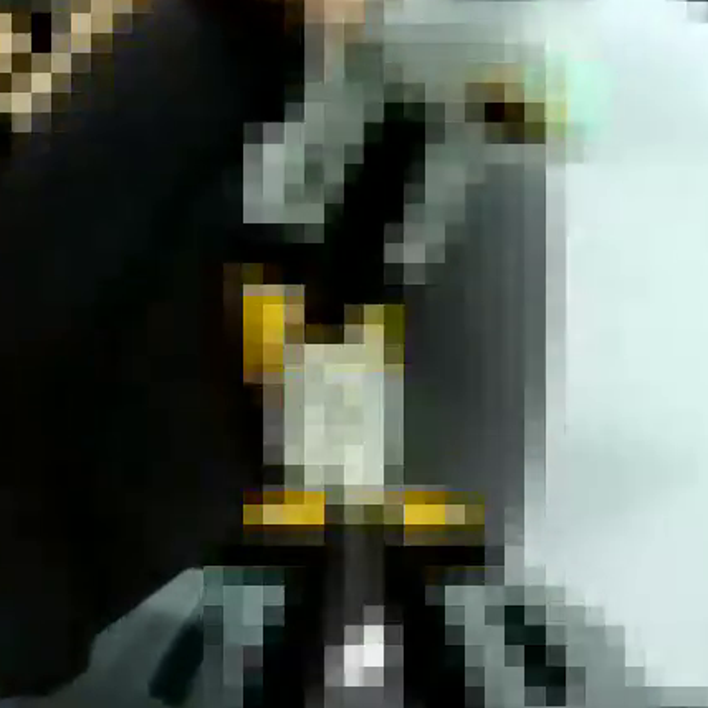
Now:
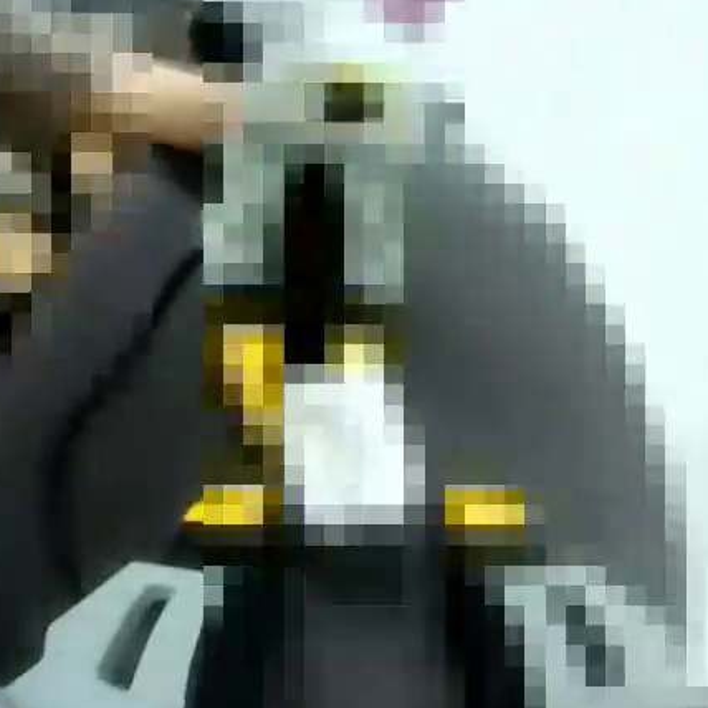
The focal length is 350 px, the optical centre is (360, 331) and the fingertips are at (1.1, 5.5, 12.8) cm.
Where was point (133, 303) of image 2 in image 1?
[133, 209]
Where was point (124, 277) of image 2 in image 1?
[128, 162]
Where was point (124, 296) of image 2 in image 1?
[122, 194]
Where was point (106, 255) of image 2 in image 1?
[102, 111]
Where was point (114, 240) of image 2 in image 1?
[110, 90]
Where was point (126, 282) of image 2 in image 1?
[129, 171]
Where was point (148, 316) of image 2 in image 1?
[149, 229]
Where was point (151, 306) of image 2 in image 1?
[153, 215]
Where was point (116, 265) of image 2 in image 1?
[115, 143]
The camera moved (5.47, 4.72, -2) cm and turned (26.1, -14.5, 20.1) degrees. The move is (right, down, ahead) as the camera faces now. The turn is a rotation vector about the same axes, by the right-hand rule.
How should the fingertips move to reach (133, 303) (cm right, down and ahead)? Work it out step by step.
Same point in image 1: (133, 209)
Lens distortion: significant, but it mostly cancels in the depth
Without the rotation = (133, 209) rotated by (-26.1, 14.5, -20.1) degrees = (246, 436)
Shift in y = 436 - 303 = 133 px
Pixels from centre = 436 - 331 = 105 px
Depth = (focal length * move down - pixels from centre * move ahead) / shift = (350 * 4.72 - 105 * (-2)) / 133 = (1652 - (-210)) / 133 = 1862 / 133 = 14.0 cm
Right of the camera ≈ -10.7 cm
Down from the camera ≈ -1.3 cm
Offset = (right, down, depth) - fingertips = (-10.7, -1.3, 14.0) - (1.1, 5.5, 12.8) = (-11.8, -6.8, 1.2) cm
Is that point where the fingertips would close? no
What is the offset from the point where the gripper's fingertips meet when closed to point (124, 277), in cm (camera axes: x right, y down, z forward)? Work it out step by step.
Same point in image 1: (128, 162)
Lens distortion: significant, but it mostly cancels in the depth
Without the rotation = (128, 162) rotated by (-26.1, 14.5, -20.1) degrees = (237, 399)
Shift in y = 399 - 277 = 122 px
Pixels from centre = 399 - 331 = 68 px
Depth = (focal length * move down - pixels from centre * move ahead) / shift = (350 * 4.72 - 68 * (-2)) / 122 = (1652 - (-136)) / 122 = 1788 / 122 = 14.7 cm
Right of the camera ≈ -11.9 cm
Down from the camera ≈ -2.8 cm
Offset = (right, down, depth) - fingertips = (-11.9, -2.8, 14.7) - (1.1, 5.5, 12.8) = (-13.0, -8.3, 1.9) cm
Is that point where the fingertips would close? no
